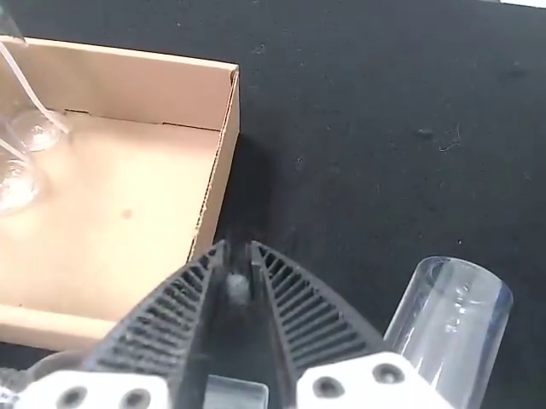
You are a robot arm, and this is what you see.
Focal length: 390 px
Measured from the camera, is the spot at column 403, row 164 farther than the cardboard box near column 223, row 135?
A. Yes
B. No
A
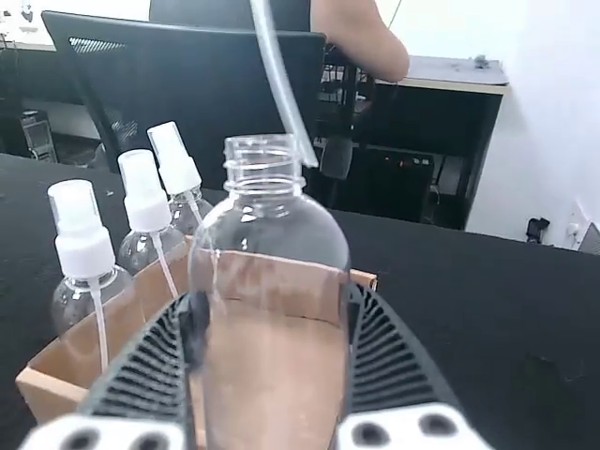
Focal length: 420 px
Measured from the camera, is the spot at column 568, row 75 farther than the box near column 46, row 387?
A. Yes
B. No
A
